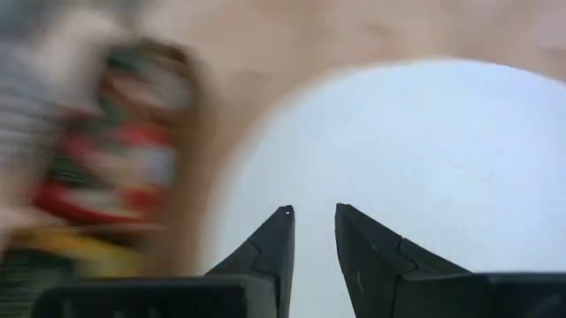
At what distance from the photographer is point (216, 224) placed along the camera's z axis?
8.96 inches

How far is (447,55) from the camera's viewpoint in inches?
11.60

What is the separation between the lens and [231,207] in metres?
0.233

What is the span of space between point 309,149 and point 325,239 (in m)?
0.081

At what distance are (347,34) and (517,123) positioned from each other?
0.637ft

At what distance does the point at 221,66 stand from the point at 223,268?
309 millimetres

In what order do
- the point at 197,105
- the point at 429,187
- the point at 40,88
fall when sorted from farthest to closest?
the point at 40,88
the point at 197,105
the point at 429,187

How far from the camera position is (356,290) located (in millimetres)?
82

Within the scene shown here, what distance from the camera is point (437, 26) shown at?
0.321 metres

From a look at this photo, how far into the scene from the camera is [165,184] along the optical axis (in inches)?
7.61

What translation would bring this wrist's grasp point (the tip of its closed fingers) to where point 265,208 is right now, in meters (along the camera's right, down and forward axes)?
(-0.026, 0.018, 0.120)

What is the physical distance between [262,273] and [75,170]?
169 mm

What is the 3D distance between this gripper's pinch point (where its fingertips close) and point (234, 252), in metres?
0.047

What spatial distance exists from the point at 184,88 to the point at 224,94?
0.069m

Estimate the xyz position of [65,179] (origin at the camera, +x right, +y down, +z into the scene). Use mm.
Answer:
(-131, 11, 169)

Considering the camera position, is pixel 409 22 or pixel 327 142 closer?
pixel 327 142

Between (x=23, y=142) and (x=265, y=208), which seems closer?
(x=265, y=208)

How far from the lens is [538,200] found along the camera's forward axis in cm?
20.4

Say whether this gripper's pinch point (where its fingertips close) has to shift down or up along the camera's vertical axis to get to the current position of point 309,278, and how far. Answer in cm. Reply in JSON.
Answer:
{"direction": "down", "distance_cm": 6.1}

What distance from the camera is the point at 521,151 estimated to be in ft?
0.741

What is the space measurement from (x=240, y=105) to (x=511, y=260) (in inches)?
9.98

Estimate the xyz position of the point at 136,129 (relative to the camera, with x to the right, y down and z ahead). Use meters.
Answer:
(-0.104, -0.023, 0.200)

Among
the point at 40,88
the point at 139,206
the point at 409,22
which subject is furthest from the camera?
the point at 409,22

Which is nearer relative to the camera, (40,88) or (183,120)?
(183,120)

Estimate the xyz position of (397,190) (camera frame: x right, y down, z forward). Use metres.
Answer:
(0.087, 0.022, 0.223)

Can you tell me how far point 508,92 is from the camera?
257 mm

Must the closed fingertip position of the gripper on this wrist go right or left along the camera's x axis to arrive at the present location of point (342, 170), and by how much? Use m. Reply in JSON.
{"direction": "right", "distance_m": 0.038}
